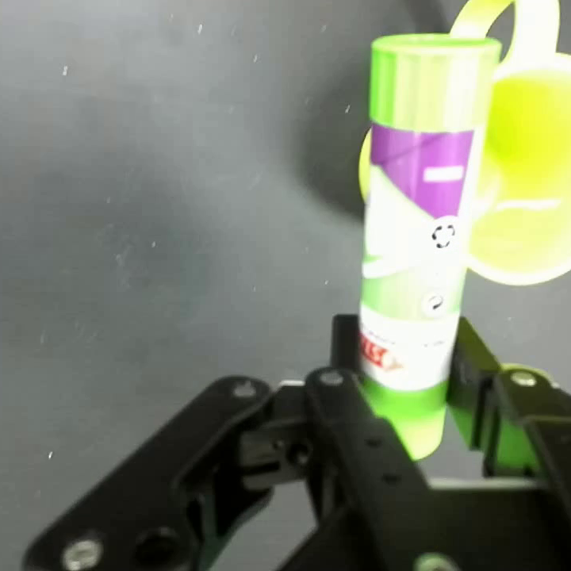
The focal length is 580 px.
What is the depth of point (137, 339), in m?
0.305
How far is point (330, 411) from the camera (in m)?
0.113
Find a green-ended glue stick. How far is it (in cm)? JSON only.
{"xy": [433, 68], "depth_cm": 12.0}
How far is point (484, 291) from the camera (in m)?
0.343
